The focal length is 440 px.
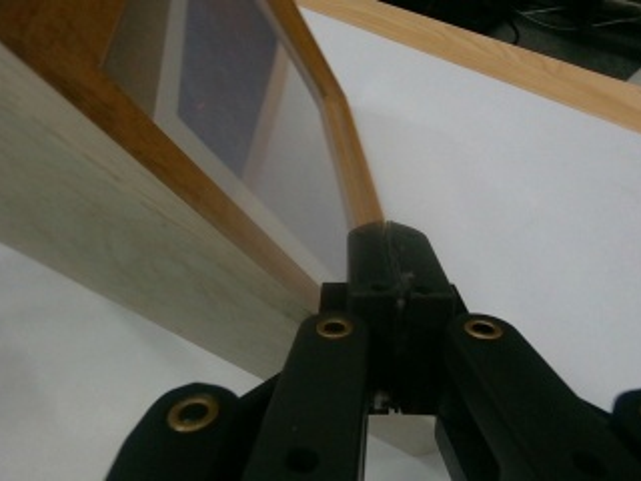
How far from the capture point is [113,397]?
204mm

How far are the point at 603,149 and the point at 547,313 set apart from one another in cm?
14.5

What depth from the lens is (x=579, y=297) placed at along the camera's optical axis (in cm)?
21.6

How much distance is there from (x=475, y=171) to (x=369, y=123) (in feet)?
0.287

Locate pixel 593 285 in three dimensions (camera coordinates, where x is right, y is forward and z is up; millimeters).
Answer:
(143, 220, -24)

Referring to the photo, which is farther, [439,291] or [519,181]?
[519,181]

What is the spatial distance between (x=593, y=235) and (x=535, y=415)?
0.229 meters

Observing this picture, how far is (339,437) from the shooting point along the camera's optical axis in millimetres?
51

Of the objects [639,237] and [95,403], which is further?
[639,237]

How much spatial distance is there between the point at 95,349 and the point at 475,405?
0.692 ft

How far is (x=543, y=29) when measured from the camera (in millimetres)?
1590

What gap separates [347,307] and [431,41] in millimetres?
425

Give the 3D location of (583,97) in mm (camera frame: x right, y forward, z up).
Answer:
(224, 357, 122)

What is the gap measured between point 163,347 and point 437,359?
0.571 feet

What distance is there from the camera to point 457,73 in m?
0.357

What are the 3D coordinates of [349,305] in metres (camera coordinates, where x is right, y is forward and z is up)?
(0.005, 0.081, -0.012)

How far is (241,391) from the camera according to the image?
0.200 metres

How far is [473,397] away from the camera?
0.062 m

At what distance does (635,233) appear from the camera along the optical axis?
0.239 metres

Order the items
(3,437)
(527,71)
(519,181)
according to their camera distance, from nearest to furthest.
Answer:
(3,437), (519,181), (527,71)

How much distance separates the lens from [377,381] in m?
0.082

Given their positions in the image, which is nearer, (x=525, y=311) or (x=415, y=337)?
(x=415, y=337)

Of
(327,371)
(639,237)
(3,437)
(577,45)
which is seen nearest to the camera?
(327,371)
